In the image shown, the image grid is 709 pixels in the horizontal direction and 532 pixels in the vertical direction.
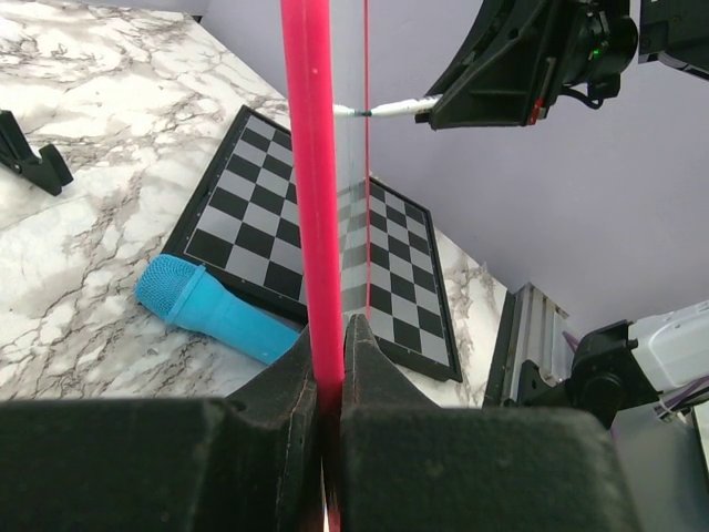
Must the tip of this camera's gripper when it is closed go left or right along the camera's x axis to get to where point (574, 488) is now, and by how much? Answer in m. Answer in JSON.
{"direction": "right", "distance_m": 0.022}

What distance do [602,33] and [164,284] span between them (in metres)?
0.38

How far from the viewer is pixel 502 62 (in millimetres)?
300

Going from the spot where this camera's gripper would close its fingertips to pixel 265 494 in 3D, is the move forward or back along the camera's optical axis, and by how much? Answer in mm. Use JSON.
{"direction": "back", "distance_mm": 97}

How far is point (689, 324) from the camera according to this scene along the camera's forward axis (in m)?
0.39

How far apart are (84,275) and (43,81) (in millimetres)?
248

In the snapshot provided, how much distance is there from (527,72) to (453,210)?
43.1cm

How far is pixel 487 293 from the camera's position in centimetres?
66.8

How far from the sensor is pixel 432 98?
301 mm

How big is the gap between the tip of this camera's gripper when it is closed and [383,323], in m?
0.30

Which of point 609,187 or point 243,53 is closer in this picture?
point 609,187

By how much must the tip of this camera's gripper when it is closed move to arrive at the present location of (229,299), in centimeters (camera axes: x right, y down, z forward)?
(-9.1, 0.3, 18.0)

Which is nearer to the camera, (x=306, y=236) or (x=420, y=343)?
(x=306, y=236)

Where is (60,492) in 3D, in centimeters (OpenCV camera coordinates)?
(-2.1, 1.6, 3.0)

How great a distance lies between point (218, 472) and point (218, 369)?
31.6 centimetres

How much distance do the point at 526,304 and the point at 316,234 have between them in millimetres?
681

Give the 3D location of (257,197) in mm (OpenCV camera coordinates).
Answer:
(-107, -79, 464)

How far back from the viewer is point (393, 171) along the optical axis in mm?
749

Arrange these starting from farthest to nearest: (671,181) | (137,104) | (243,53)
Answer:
(243,53)
(671,181)
(137,104)

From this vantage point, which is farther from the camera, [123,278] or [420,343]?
[420,343]

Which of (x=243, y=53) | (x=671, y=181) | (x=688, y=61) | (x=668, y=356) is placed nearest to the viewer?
(x=688, y=61)

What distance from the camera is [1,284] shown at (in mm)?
283

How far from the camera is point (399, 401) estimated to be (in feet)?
0.25

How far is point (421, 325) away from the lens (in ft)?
1.58

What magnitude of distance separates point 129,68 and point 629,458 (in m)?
0.82

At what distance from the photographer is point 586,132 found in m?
0.62

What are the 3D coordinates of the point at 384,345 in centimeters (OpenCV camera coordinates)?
(2.7, 7.2, 42.7)
